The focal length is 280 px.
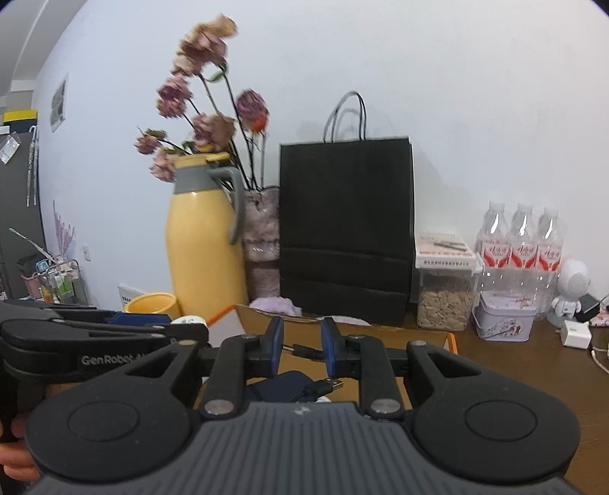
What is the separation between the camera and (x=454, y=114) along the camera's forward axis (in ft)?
1.458

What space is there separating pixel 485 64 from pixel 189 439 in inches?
25.74

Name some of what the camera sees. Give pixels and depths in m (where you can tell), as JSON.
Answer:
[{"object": "thin black cable", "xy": [305, 350]}, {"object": "USB plug", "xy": [327, 385]}, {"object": "blue pouch", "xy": [282, 385], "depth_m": 0.311}]

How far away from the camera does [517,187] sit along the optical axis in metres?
0.424

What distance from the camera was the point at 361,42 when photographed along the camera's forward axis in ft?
1.550

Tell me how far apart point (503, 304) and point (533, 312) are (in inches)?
2.37

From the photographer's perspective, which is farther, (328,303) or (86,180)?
(86,180)

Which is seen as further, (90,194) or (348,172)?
(90,194)

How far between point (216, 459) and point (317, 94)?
25.18 inches

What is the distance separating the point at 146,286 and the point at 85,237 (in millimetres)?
655

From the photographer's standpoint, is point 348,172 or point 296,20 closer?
point 348,172

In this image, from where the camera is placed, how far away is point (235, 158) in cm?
53.2

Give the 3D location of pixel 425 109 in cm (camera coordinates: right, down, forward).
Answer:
(23.7, -28.3, 46.7)

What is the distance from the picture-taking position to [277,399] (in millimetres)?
286

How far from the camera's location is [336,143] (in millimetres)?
467

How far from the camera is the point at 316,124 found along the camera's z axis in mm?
568

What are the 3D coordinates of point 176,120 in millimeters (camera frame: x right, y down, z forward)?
(-385, -407, 733)

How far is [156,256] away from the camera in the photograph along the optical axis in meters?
0.932
